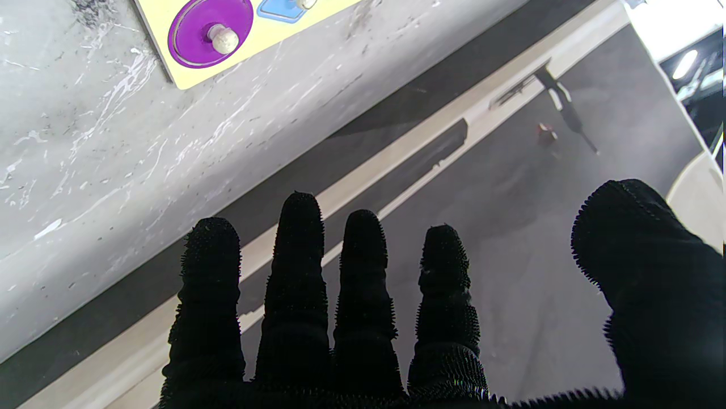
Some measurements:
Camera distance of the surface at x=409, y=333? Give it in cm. 52.1cm.
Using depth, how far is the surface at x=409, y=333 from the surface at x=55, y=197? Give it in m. 0.481m.
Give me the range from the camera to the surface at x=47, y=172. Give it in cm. 16.8cm.
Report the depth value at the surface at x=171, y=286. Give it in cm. 42.2cm.
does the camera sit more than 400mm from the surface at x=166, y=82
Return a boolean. False
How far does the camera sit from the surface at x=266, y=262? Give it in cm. 47.3cm.
